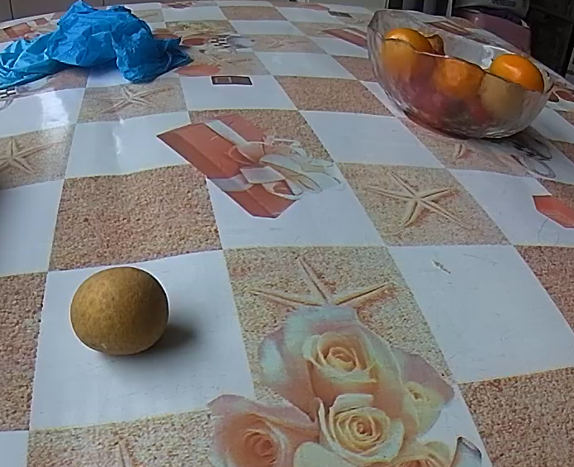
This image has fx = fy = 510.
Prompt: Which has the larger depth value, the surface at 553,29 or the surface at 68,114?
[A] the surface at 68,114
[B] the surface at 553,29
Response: [B]

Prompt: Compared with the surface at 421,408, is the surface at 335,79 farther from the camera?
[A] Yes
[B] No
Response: [A]

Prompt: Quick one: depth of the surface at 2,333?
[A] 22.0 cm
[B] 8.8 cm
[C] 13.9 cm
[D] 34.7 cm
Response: [C]

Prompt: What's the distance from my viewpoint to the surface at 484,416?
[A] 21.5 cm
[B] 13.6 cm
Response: [B]

